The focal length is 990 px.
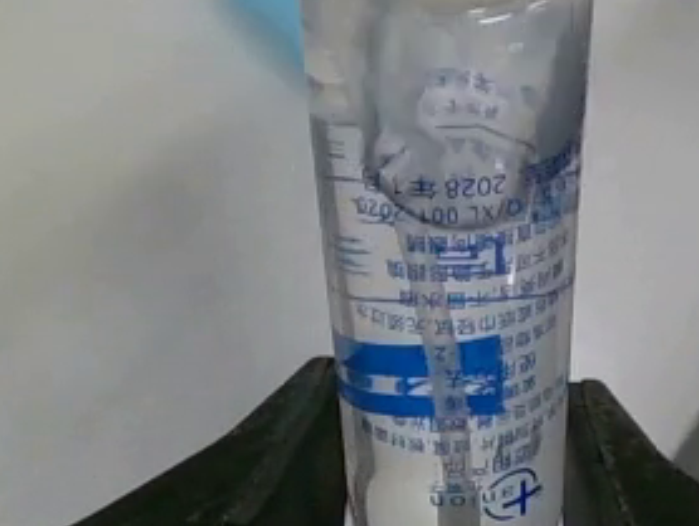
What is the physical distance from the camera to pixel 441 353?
0.116m

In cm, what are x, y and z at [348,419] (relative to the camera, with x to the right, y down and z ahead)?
(0.0, 2.0, 12.9)

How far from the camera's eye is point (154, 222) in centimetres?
29.0

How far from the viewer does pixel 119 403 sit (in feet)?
0.919

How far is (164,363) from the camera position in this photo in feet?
0.939

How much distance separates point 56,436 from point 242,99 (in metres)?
0.110

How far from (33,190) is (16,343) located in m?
0.041

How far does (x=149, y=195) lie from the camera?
0.952ft

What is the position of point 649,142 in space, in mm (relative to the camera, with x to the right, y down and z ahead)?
(117, -47, 374)

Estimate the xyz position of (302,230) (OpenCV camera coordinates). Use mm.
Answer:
(-13, -10, 308)

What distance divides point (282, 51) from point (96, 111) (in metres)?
0.058

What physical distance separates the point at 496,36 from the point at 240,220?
207 millimetres

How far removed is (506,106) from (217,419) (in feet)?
0.675

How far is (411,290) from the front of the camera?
113 mm

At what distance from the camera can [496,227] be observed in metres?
0.108

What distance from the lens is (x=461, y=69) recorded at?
100mm

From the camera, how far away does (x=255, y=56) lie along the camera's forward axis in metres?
0.308
